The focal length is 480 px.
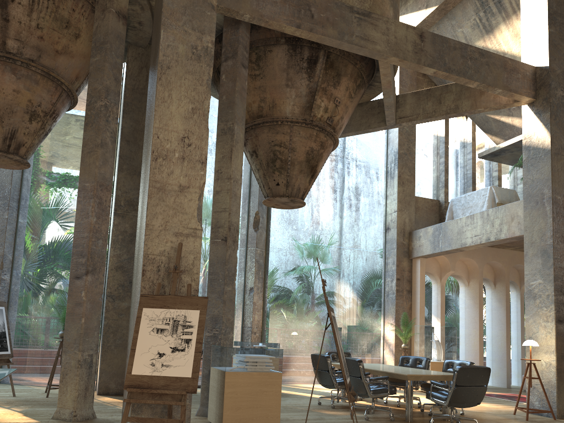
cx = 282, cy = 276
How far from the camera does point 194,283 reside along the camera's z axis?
5353 millimetres

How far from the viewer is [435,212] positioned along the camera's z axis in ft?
43.9

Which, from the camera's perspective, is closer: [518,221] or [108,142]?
[108,142]

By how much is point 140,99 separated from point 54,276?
34.0 metres

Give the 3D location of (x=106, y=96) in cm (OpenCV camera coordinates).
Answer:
(-240, -246, 659)

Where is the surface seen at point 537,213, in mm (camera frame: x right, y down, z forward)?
(4599, -1132, 8701)

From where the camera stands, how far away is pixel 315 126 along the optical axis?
8549 mm

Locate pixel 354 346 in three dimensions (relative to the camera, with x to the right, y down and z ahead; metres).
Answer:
(7.62, 7.23, 50.55)

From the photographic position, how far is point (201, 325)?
186 inches

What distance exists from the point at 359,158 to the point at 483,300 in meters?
21.7

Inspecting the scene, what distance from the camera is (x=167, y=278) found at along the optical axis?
525 cm

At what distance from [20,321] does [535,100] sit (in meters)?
35.6

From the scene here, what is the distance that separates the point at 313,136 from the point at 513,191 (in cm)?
566

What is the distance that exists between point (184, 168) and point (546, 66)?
7281 mm

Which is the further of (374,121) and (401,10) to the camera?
(401,10)

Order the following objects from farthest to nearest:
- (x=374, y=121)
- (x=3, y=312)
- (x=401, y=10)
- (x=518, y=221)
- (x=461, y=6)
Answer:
1. (x=401, y=10)
2. (x=461, y=6)
3. (x=374, y=121)
4. (x=518, y=221)
5. (x=3, y=312)

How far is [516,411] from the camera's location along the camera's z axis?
28.5 ft

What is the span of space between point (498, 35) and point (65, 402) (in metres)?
12.0

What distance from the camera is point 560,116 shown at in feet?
28.6

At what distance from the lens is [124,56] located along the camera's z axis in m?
9.26

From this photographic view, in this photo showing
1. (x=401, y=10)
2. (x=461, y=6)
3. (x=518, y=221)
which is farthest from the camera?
(x=401, y=10)

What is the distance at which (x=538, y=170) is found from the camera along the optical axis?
8.77 meters

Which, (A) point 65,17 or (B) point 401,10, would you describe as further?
(B) point 401,10
